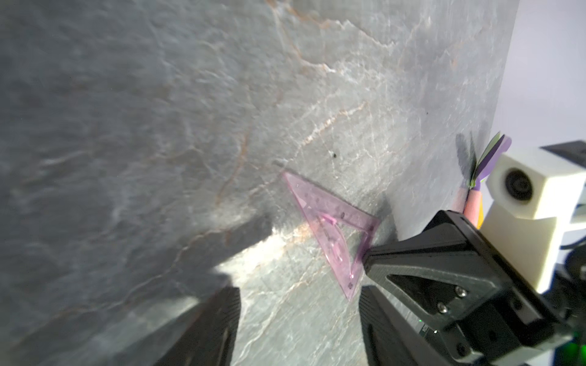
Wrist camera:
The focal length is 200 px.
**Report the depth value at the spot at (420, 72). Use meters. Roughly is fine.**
0.18

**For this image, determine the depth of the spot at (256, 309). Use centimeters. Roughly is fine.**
11

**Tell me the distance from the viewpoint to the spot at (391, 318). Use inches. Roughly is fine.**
3

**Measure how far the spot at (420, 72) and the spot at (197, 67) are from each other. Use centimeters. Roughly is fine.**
18

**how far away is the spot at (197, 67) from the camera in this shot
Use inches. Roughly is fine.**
3

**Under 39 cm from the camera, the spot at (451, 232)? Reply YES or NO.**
YES

